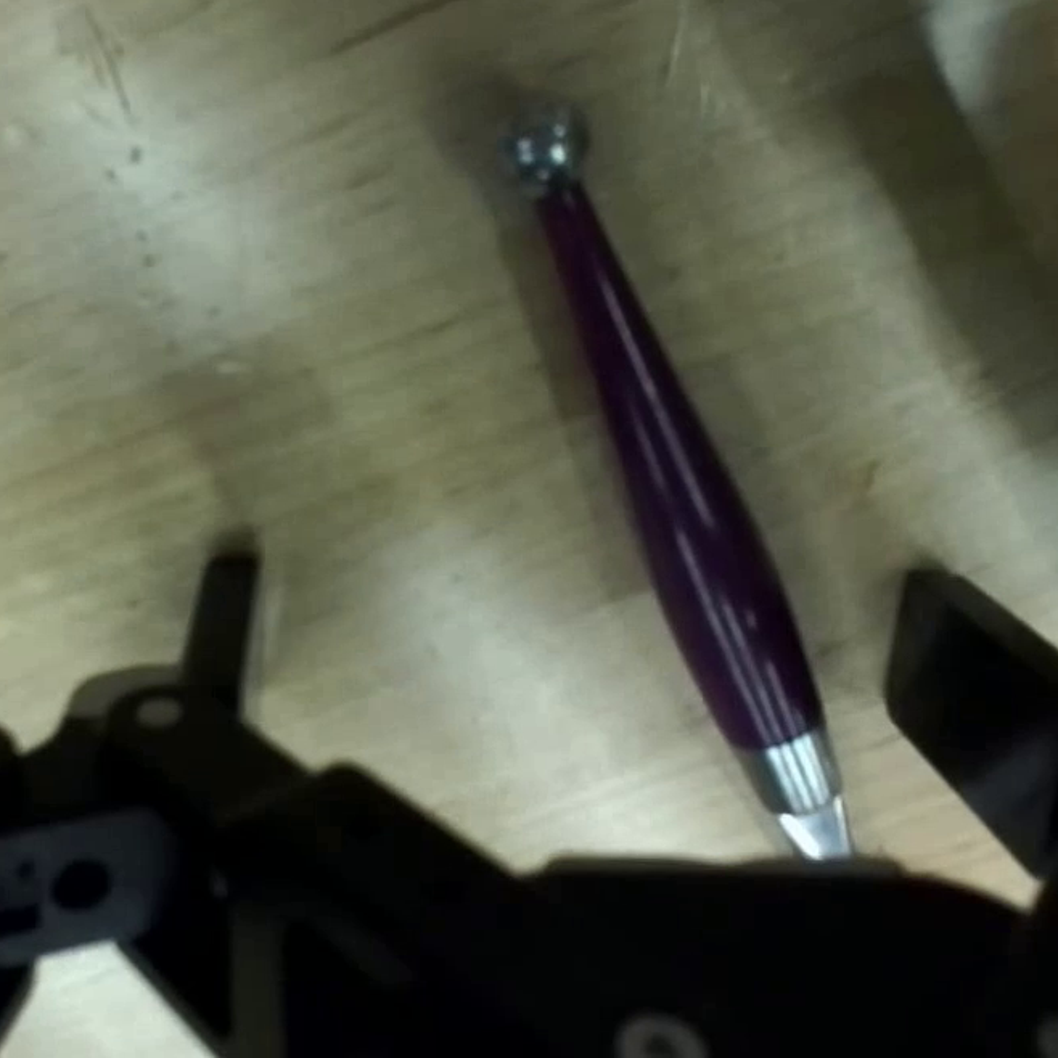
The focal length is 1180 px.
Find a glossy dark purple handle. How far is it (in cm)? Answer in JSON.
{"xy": [690, 528], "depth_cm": 14.2}
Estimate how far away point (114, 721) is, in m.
0.11
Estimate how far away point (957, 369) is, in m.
0.15
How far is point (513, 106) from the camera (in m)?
0.14
